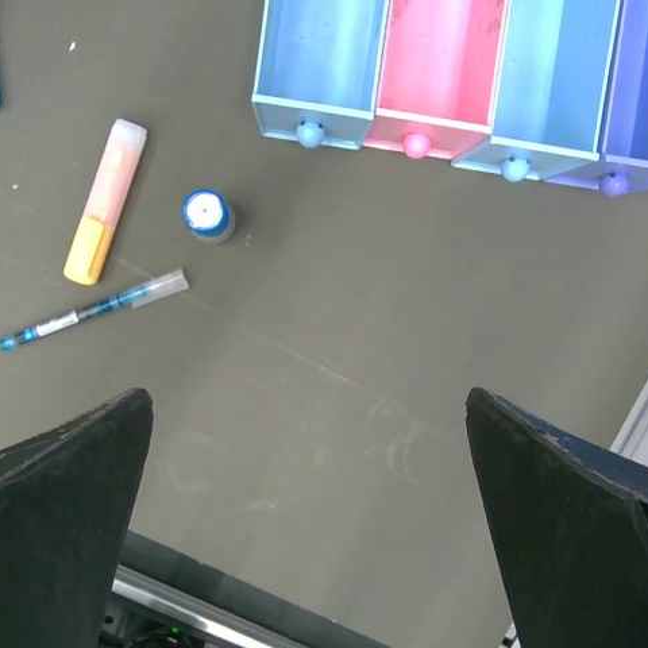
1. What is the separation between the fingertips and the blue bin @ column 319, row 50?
12.5 in
